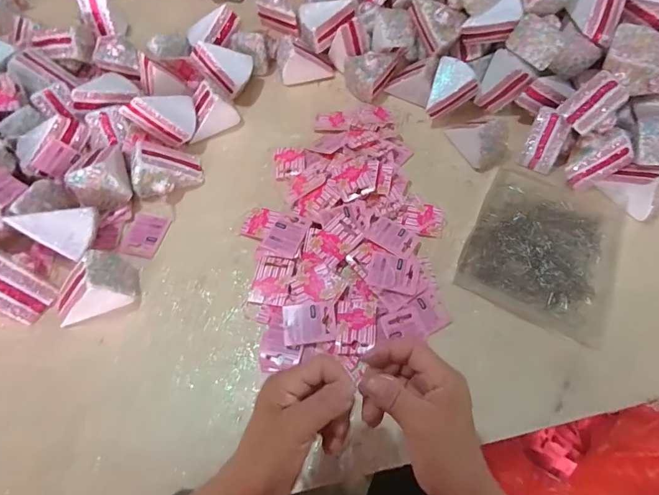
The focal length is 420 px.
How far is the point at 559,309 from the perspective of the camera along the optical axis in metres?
0.505

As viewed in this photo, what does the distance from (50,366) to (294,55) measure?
1.769ft

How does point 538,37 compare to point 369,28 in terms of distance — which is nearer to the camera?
point 538,37

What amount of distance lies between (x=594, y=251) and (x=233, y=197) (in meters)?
0.503

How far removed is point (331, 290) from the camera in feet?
1.701

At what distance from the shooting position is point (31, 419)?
0.508 meters

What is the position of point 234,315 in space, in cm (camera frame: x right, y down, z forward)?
(-11.2, 8.0, 52.7)

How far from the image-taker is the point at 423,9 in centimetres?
61.3

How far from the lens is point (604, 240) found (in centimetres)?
53.6

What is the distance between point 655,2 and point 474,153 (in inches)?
13.30

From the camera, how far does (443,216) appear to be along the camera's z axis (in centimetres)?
57.0

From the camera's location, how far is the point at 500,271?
526mm

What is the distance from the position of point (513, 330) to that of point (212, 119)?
0.513 metres

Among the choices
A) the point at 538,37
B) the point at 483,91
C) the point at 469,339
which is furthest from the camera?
the point at 483,91

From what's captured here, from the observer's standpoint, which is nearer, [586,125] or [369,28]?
[586,125]

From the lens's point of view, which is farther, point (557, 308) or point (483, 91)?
point (483, 91)

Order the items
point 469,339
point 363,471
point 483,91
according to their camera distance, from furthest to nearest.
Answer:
point 483,91 > point 469,339 > point 363,471

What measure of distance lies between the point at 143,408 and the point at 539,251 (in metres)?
0.509

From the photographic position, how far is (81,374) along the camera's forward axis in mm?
518

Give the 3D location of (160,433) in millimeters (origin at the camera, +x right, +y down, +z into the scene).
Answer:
(-178, 196, 482)

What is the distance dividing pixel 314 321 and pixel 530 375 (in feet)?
0.848

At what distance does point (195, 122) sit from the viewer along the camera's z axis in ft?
2.047

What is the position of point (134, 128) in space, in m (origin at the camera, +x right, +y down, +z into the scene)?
(-0.282, -0.176, 0.623)
